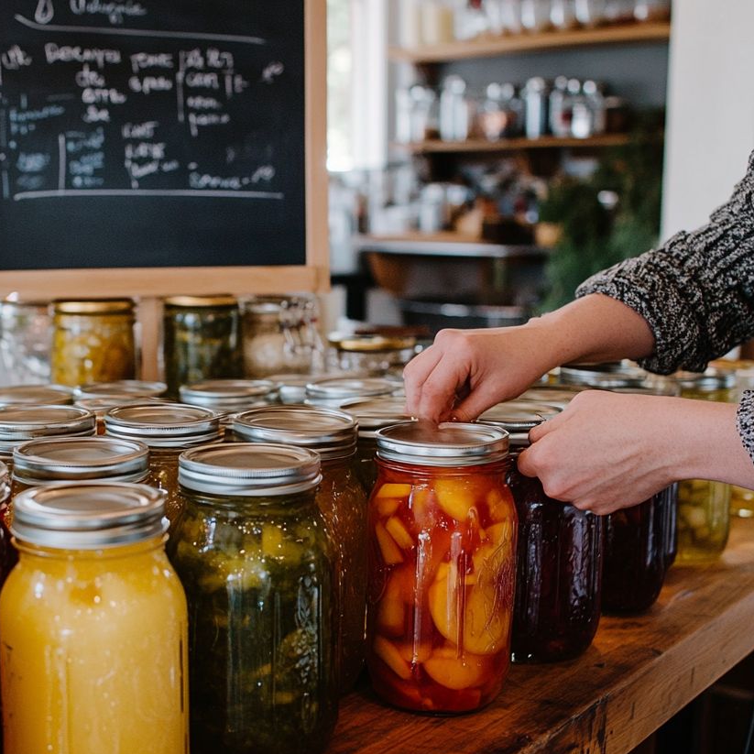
Which of the point at 145,532 or the jar of peaches @ 442,567 is the shorter distance from the camera?
The point at 145,532
Between the jar of olives @ 255,607 and the jar of peaches @ 442,567, how far is it? [meters]
0.131 m
What depth does the camera see the point at 464,383 at? [meters]
1.122 m
Depth to the jar of olives @ 255,607, please. [meters]
0.865 m
I want to know how far the point at 136,731 is from the camera. [meters]
0.815 m
The point at 48,573 — depth? [meters]
0.806 m
